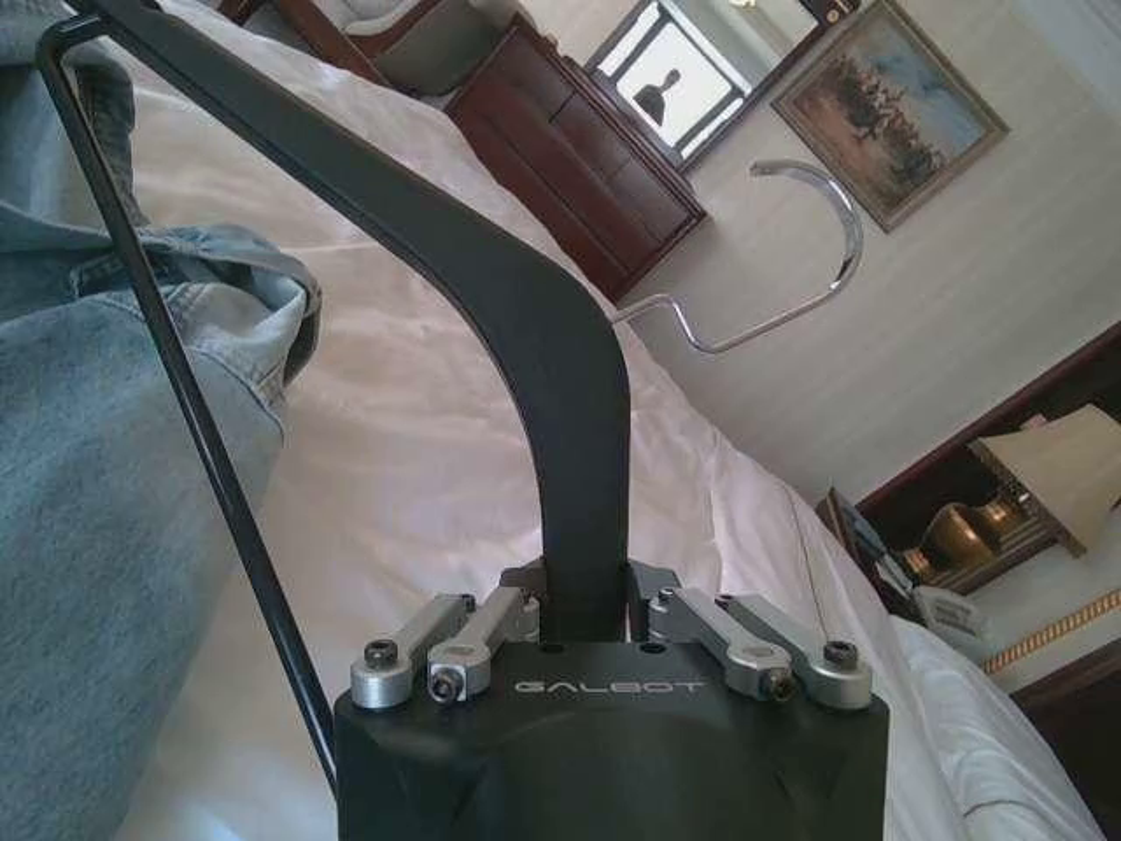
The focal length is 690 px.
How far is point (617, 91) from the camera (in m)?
3.325
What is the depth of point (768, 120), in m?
3.221
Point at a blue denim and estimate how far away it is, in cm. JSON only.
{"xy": [114, 542], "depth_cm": 26.4}
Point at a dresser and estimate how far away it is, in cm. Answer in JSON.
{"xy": [557, 144], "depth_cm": 298.8}
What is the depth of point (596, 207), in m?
3.016
